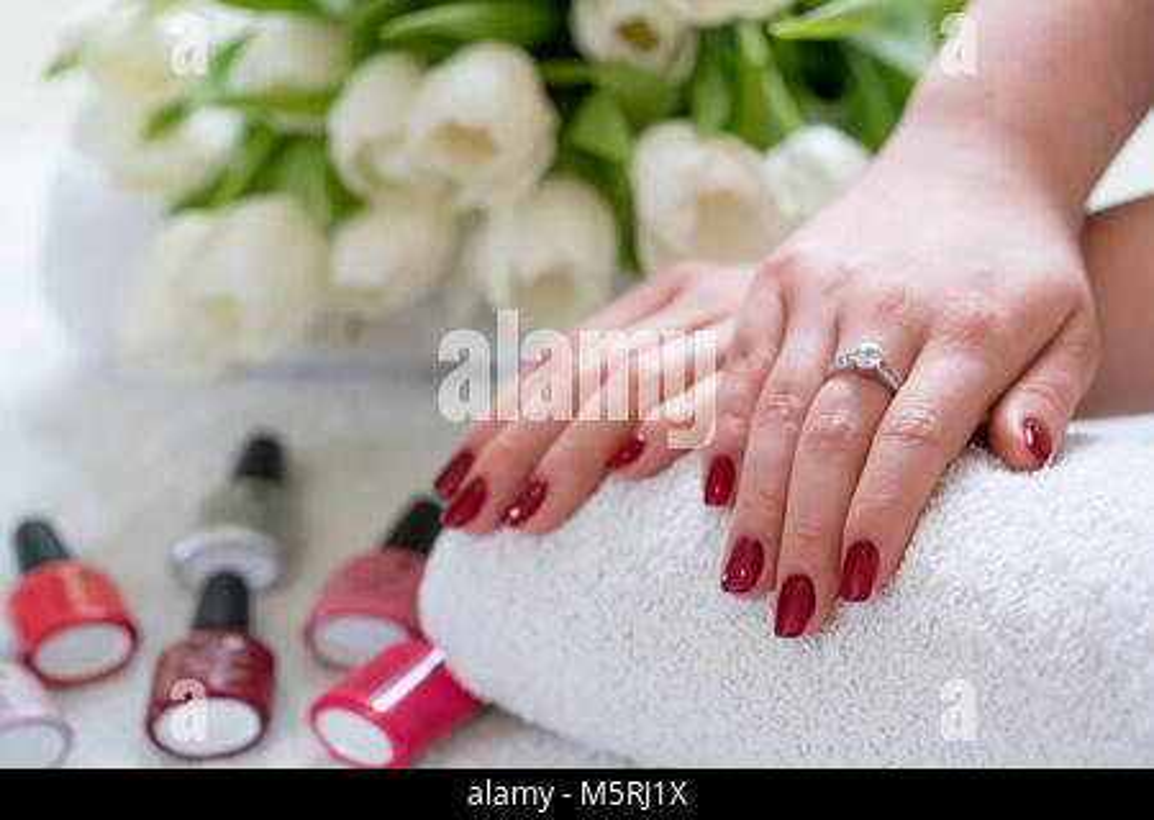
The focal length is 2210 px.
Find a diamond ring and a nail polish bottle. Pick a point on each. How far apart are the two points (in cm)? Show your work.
Diamond ring: at (868, 365), depth ≈ 61.1 cm
Nail polish bottle: at (214, 680), depth ≈ 67.2 cm
Gap in the image plane ≈ 21.3 cm
Depth gap = 67.2 - 61.1 = 6.1 cm
Total distance = sqrt(gap in the image plane^2 + depth gap^2) = sqrt(21.3^2 + 6.1^2) = 22.2 cm
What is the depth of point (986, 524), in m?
0.591
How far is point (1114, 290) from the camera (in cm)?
67.0
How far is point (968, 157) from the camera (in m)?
0.670
